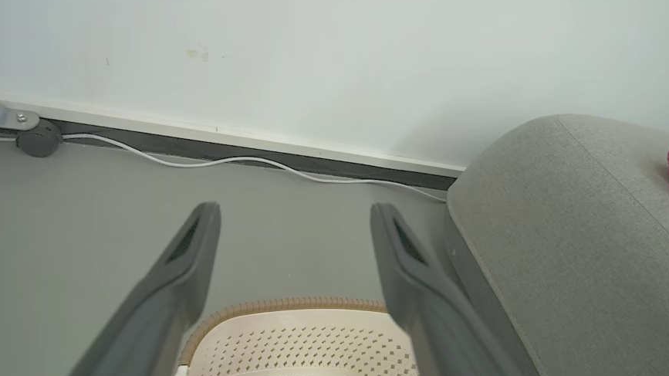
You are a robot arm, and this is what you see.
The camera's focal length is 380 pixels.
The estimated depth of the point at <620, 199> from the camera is 44 cm.
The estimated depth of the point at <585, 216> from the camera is 45 cm.
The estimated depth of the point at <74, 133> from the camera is 50 cm.
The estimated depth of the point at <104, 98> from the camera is 49 cm.
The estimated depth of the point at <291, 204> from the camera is 62 cm.
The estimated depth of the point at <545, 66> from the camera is 65 cm.
